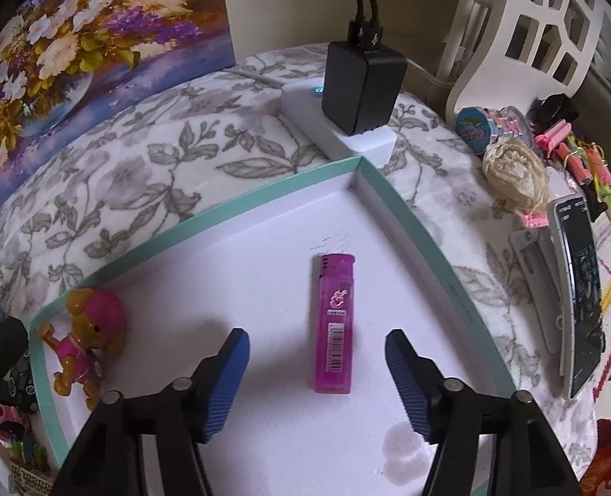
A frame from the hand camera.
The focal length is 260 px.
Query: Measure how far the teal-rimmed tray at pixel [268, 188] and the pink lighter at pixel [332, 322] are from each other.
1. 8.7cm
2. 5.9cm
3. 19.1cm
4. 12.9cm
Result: 1
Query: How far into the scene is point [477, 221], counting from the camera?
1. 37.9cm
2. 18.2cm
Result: 2
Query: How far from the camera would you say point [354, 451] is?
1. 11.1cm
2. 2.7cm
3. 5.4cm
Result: 1
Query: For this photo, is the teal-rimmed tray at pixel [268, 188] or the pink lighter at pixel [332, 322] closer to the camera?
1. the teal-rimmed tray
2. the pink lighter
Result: 2
